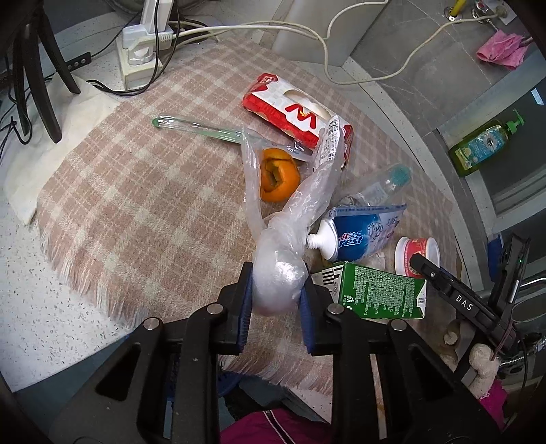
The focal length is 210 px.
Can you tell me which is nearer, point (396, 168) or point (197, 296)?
point (197, 296)

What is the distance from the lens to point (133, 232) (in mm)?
141

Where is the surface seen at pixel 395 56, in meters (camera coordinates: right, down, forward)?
(0.317, -0.418, 0.361)

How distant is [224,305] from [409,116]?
60.1 centimetres

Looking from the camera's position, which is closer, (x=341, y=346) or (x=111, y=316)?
(x=341, y=346)

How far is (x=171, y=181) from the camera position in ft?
0.56

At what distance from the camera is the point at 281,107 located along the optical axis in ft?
0.74

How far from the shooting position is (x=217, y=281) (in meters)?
0.16

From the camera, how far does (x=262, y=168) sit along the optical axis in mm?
179

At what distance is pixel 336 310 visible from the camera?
7.4 cm

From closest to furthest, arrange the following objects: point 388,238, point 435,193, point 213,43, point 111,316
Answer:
point 111,316
point 388,238
point 213,43
point 435,193

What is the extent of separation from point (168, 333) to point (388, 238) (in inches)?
10.38

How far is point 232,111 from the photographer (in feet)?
0.76

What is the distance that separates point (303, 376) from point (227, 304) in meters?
0.14

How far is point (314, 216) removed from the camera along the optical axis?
0.478 feet

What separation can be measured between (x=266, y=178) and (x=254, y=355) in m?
0.15

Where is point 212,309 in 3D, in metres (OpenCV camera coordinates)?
(-0.025, 0.037, 0.075)

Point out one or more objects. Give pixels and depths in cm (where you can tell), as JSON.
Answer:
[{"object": "orange peel", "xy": [278, 174], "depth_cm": 18.7}, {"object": "checked pink cloth", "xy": [137, 191], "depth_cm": 15.4}, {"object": "knotted clear plastic bag", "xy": [278, 278]}]
